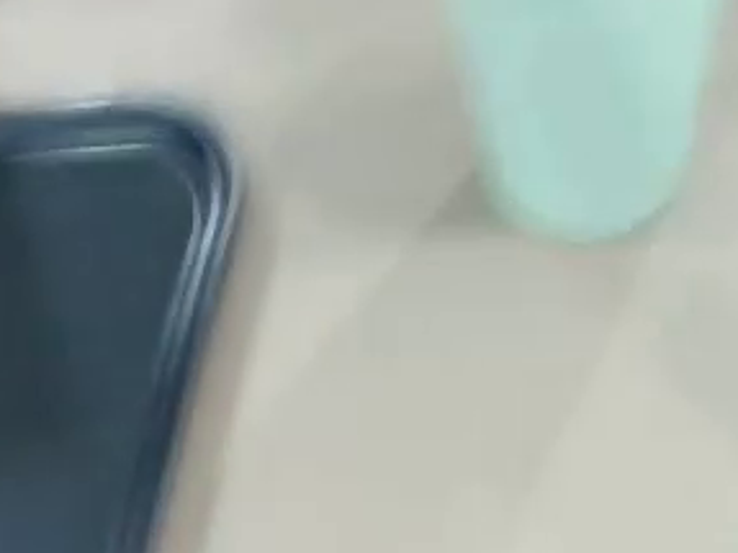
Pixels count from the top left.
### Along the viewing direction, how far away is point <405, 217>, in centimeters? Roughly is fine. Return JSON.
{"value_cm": 32}

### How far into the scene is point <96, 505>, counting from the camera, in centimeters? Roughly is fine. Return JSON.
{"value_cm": 28}

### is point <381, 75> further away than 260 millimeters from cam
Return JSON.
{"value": true}

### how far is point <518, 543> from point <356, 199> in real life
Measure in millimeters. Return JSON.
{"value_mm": 136}

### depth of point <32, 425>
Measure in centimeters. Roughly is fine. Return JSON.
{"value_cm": 30}

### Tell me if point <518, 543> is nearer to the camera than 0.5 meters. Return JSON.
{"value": true}

